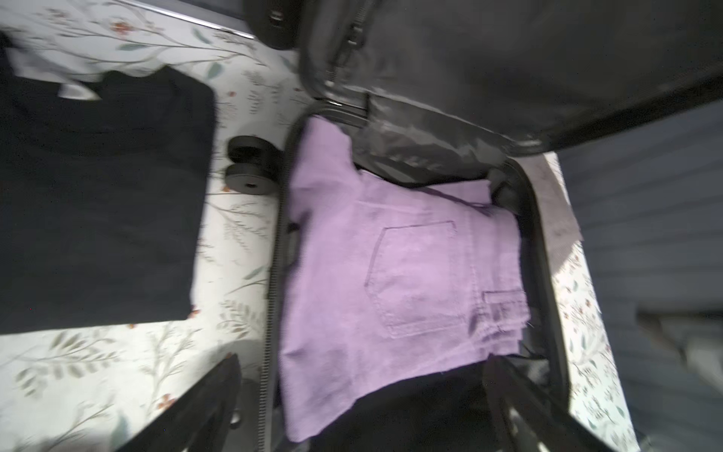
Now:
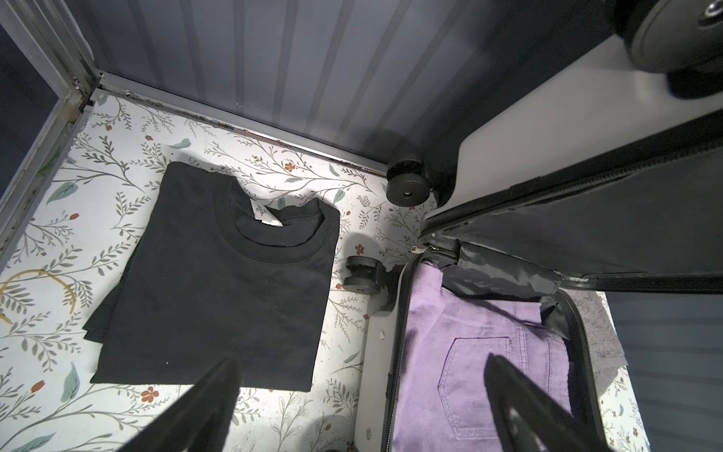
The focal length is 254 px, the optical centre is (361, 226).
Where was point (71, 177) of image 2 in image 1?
out of view
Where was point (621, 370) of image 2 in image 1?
[576, 247]
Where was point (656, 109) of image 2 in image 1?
out of view
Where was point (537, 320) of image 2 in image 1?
[486, 200]
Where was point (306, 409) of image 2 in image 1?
[192, 340]
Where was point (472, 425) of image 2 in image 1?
[411, 321]
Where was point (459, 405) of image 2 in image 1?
[395, 302]
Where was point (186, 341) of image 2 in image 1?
out of view
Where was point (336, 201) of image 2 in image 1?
[209, 78]
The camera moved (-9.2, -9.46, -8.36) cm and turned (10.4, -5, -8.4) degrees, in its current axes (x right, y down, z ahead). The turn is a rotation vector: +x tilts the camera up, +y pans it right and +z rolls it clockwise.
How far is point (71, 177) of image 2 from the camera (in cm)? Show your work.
In image 1: out of view, so can't triangulate
Depth by eye ~ 30.6 cm
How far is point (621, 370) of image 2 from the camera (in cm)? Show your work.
In image 1: (576, 247)
Lens distortion: small, but non-square pixels can throw off triangulation
Depth by eye ~ 60.4 cm
